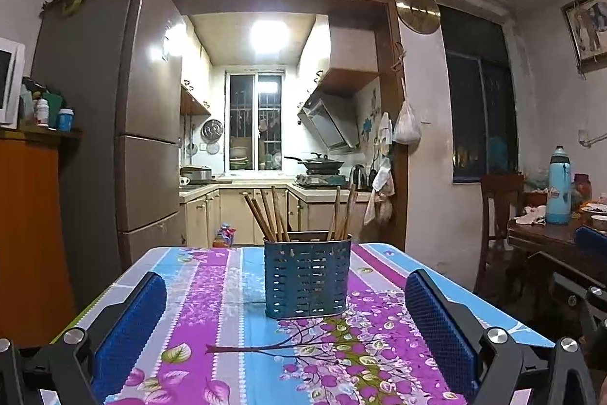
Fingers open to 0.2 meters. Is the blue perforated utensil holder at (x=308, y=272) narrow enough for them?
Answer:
yep
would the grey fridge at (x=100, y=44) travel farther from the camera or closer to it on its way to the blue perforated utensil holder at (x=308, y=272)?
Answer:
closer
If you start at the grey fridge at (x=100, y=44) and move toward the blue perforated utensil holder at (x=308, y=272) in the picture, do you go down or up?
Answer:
down
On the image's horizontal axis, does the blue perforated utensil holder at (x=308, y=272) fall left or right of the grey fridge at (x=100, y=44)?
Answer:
right
